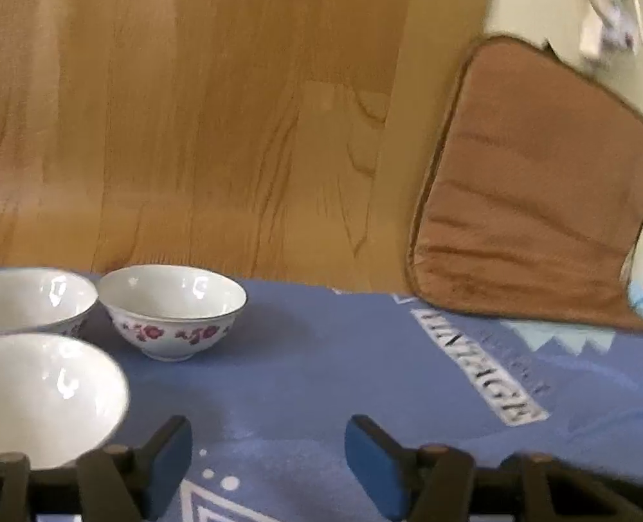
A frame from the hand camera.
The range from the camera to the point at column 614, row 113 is 0.50 m.
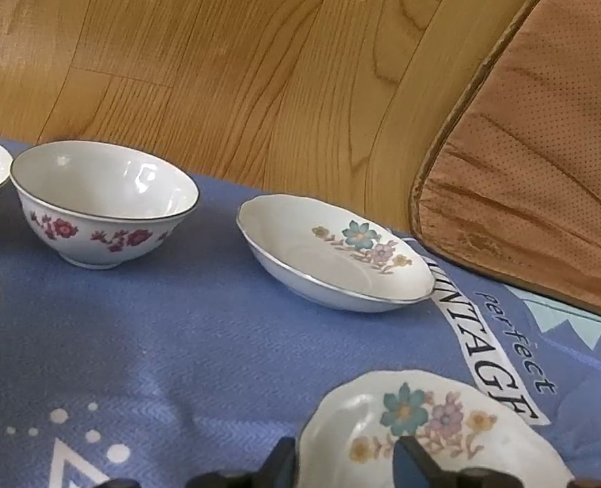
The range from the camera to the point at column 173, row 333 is 0.20 m.
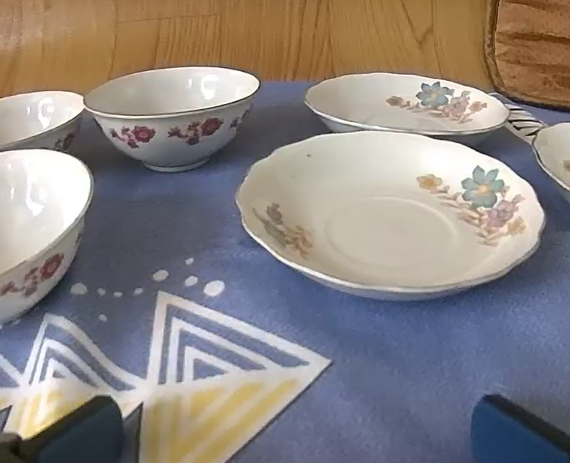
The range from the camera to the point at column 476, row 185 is 0.23 m.
